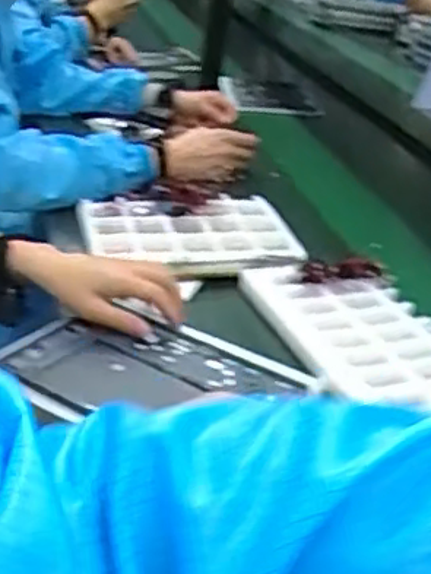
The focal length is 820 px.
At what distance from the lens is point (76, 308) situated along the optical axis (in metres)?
0.860

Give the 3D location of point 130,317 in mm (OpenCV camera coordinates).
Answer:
(-89, 33, 853)

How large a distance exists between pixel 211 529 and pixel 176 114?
1298mm

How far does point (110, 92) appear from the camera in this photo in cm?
150.6

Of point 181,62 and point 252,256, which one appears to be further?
point 181,62

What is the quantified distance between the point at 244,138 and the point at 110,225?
0.331 meters

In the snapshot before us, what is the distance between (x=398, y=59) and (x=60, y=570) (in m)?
2.563

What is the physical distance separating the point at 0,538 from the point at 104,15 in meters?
1.638

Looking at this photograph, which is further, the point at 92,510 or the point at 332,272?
the point at 332,272

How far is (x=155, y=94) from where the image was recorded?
149.1 cm

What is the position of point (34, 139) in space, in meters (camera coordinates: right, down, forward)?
(-0.248, -0.201, 1.119)

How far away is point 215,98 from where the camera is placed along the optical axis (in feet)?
4.924

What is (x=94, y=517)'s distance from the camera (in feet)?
0.867

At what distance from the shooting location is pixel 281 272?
37.41 inches

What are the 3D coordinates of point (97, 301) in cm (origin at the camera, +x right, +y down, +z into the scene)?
(-12.1, 1.5, 83.2)

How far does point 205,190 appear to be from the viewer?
1112 millimetres

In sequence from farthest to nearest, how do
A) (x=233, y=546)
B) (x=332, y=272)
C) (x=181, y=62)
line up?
(x=181, y=62) → (x=332, y=272) → (x=233, y=546)

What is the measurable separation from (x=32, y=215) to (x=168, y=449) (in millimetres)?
927

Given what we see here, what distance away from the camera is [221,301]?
94.7 centimetres

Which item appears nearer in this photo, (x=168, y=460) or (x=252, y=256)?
(x=168, y=460)

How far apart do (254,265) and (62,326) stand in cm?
25.4

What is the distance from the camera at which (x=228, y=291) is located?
95.4 cm

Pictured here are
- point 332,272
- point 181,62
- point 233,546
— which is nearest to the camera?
point 233,546
